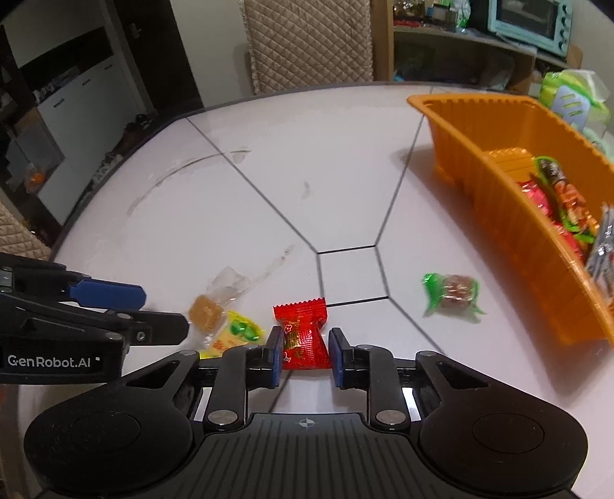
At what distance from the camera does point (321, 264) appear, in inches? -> Its depth is about 8.3 in.
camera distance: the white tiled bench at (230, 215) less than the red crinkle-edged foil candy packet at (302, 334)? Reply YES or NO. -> NO
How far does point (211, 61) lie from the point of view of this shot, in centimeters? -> 97.7 cm.
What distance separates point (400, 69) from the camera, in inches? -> Somewhere near 38.0 in.
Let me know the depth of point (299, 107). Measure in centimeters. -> I'd estimate 37.3 cm.
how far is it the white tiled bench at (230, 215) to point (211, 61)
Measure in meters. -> That's roughly 1.165 m.
